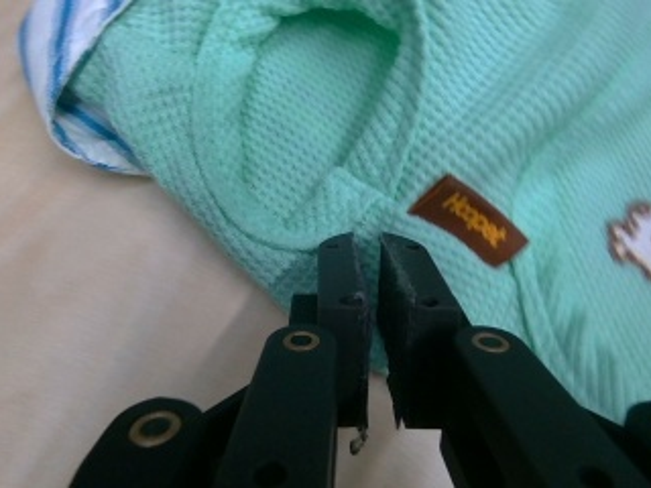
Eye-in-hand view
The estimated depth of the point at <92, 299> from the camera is 112 millimetres.
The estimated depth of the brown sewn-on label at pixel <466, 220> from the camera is 103 millimetres.
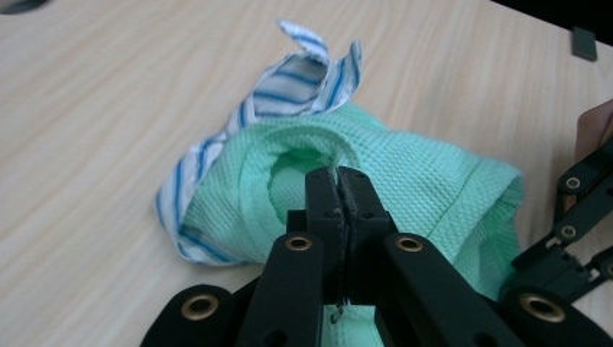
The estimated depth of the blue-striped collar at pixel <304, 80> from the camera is 192 millimetres.
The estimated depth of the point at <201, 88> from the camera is 217 millimetres.
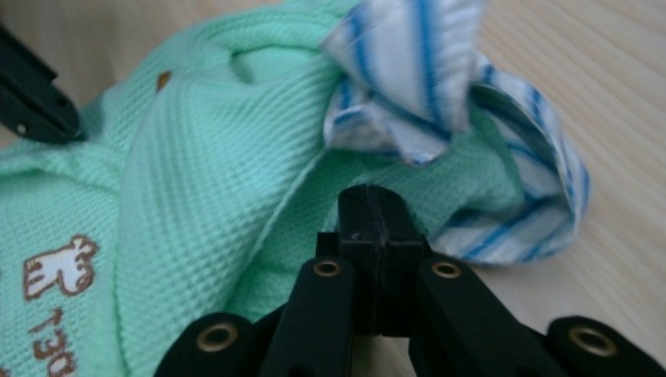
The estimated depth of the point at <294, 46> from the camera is 132 millimetres.
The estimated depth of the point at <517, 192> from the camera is 91 millimetres.
